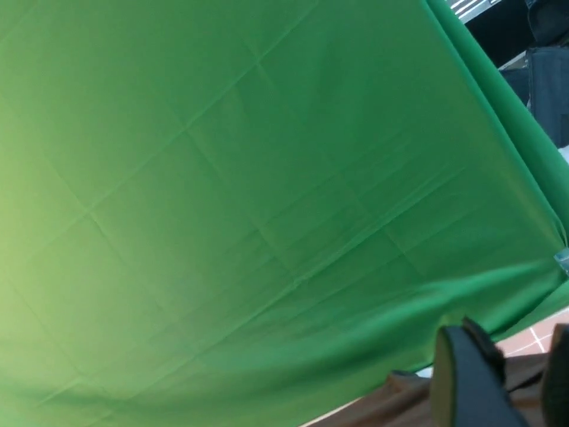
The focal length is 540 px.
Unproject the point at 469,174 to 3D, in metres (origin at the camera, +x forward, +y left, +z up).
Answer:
(0.635, -0.220, 0.047)

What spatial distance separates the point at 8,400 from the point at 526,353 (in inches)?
32.03

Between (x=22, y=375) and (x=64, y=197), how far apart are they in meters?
0.321

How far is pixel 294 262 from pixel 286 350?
126 mm

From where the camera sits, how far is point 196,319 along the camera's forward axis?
75.9cm

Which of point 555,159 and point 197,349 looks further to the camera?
point 197,349

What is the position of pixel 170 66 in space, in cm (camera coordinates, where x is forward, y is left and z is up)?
(68.4, 14.1, 18.4)

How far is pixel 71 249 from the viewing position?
0.786 metres

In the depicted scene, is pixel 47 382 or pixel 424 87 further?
pixel 47 382

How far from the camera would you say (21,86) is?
74.3cm

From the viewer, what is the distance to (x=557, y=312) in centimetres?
62.1

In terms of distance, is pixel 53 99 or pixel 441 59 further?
pixel 53 99

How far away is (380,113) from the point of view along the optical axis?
64.0 cm

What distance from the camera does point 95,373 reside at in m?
0.825

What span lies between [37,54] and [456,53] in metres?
0.531

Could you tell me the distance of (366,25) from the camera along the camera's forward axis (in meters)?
0.620

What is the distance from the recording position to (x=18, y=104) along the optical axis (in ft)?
2.460

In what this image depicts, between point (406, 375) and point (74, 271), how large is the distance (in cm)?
48.8

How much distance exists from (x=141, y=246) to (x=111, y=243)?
4.6 centimetres

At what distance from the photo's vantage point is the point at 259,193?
2.282 ft

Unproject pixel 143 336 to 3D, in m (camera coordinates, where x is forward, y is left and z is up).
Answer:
(0.788, 0.204, -0.179)
